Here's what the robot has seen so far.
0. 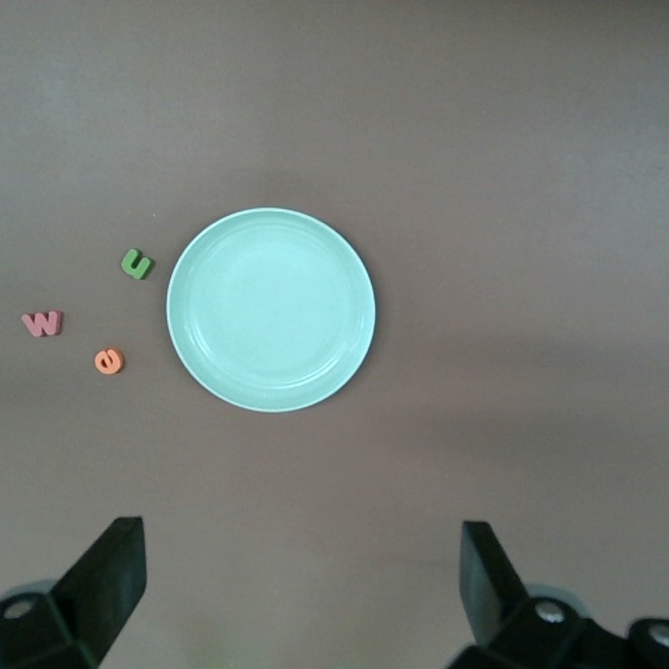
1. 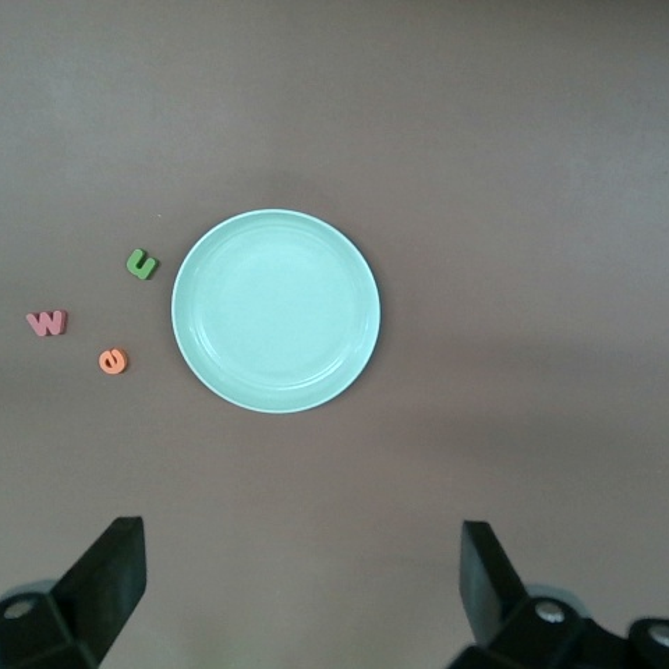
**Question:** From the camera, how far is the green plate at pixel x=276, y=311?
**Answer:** 21.1 in

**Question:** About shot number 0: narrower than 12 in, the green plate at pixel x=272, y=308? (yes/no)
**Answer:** yes

